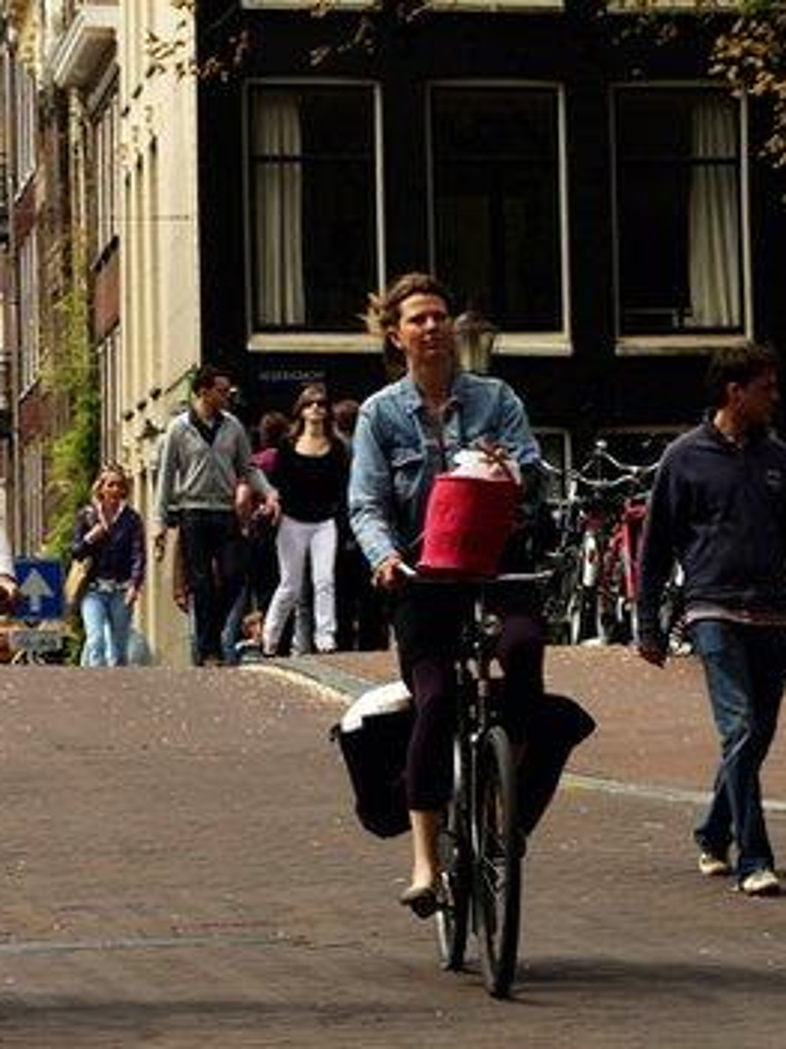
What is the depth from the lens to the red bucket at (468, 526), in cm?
1169.5
